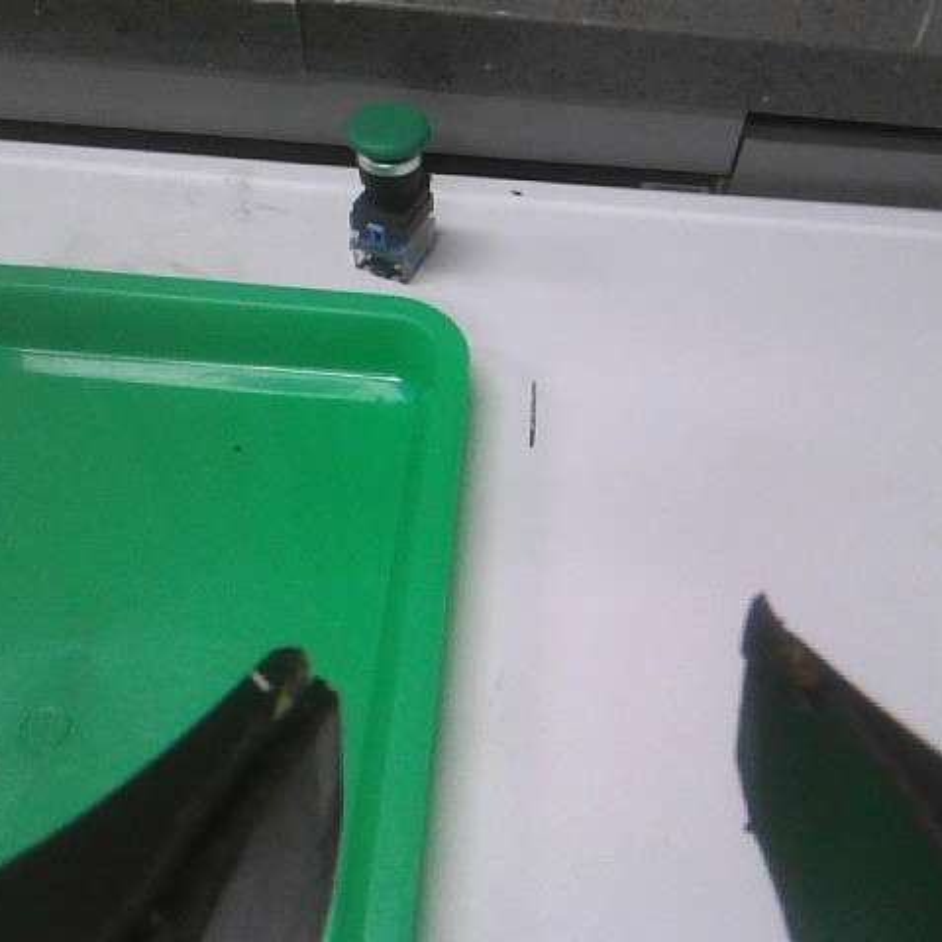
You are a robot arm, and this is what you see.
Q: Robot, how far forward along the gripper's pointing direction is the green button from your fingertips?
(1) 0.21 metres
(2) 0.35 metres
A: (2) 0.35 metres
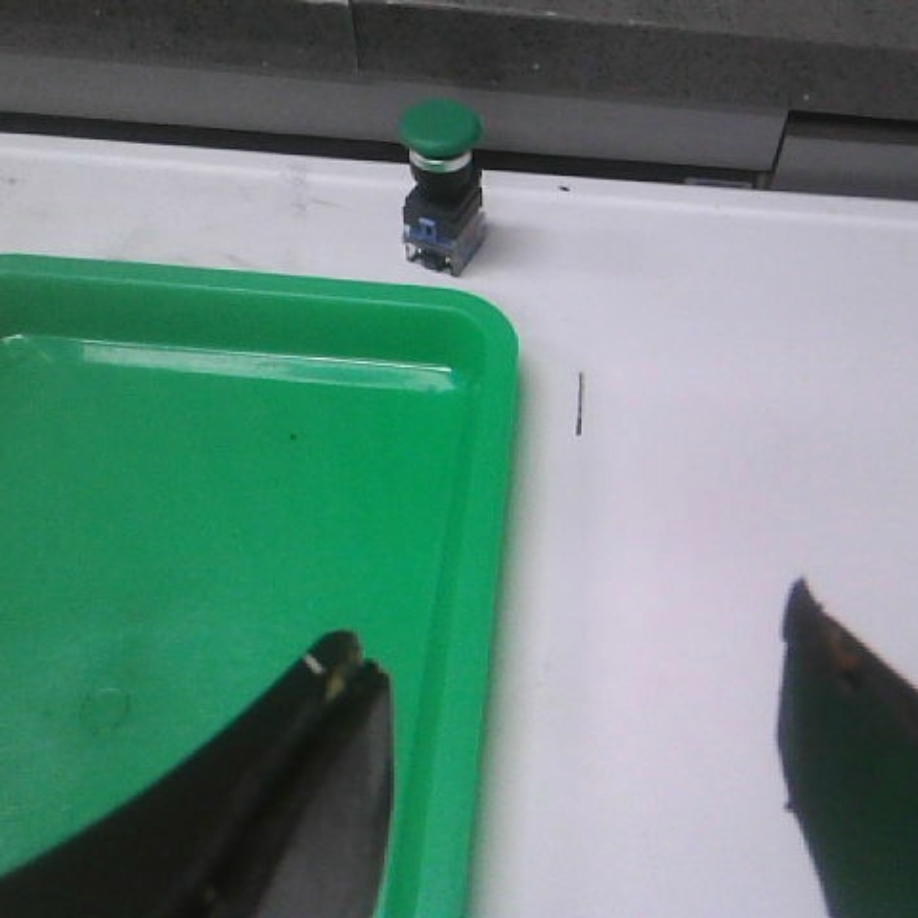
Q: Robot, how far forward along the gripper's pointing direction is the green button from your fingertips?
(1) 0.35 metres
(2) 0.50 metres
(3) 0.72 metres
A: (1) 0.35 metres
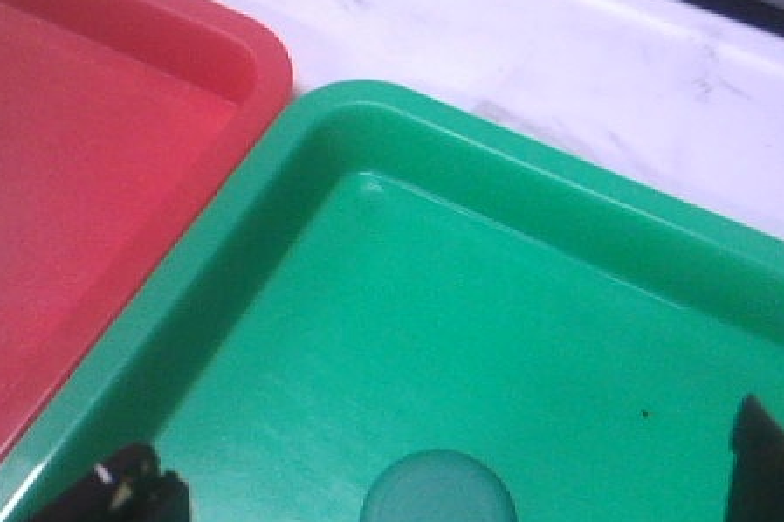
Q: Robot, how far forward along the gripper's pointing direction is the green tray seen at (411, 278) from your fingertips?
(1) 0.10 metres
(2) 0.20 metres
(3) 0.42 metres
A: (2) 0.20 metres
